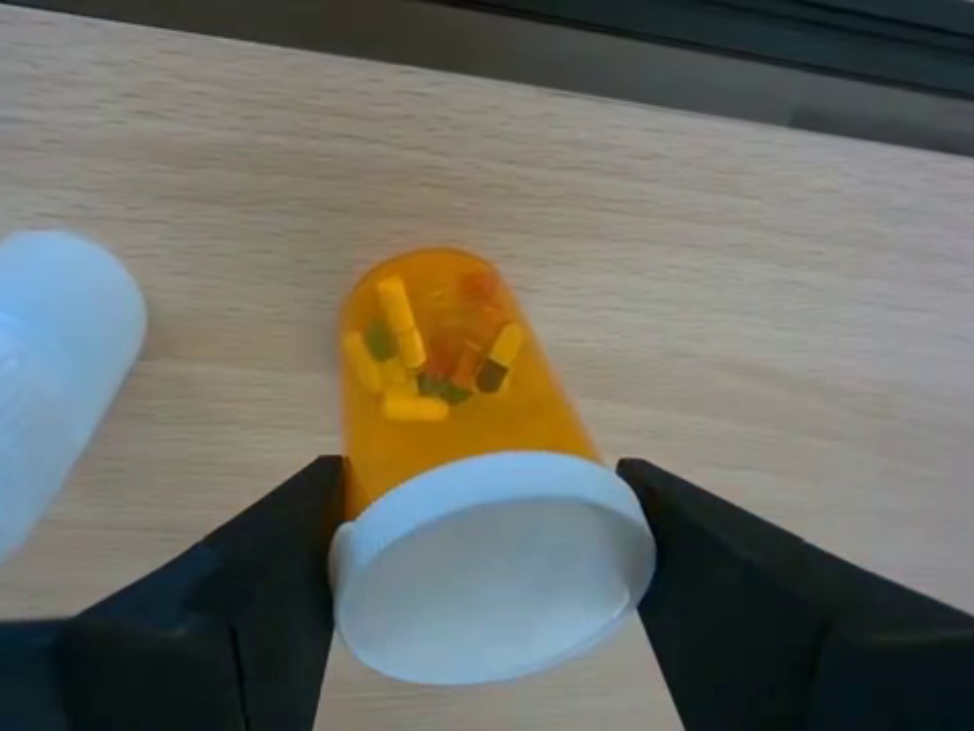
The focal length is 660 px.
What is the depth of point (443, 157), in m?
0.127
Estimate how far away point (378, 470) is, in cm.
8.5
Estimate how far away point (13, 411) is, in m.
0.079
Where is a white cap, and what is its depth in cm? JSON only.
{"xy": [492, 565], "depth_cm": 8.1}
